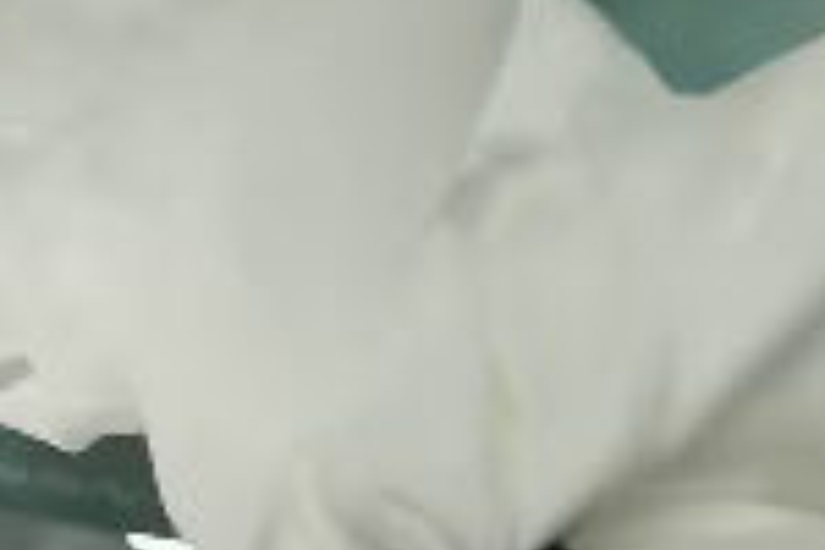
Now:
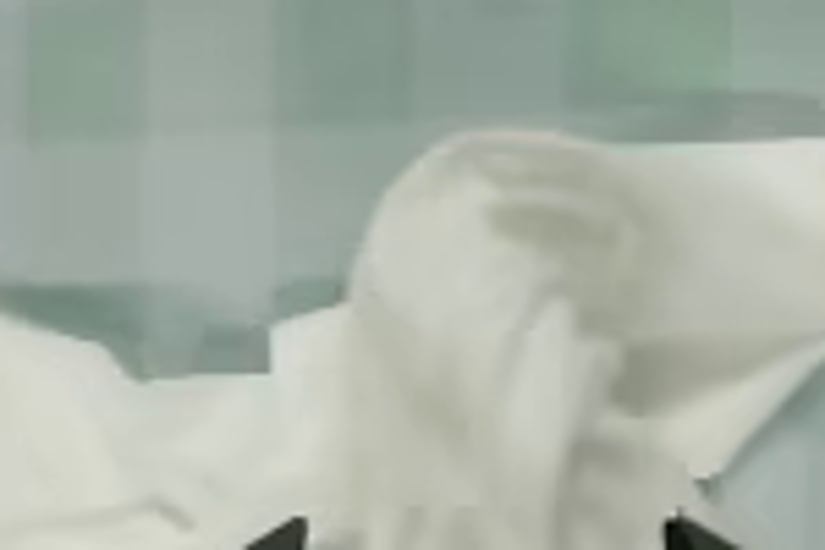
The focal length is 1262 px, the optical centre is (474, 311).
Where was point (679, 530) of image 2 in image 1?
on the gripper
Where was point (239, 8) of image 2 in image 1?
out of view
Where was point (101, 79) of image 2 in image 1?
out of view
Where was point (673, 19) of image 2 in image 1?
out of view
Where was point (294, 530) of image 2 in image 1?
on the gripper
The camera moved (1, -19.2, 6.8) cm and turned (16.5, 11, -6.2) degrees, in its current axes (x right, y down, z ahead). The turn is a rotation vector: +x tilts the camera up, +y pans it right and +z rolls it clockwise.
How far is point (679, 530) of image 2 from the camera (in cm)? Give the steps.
Same point in image 1: it moves with the camera, so can't triangulate
Estimated depth ≈ 19.1 cm
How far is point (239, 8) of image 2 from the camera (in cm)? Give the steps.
Same point in image 1: out of view, so can't triangulate
Estimated depth ≈ 33.9 cm
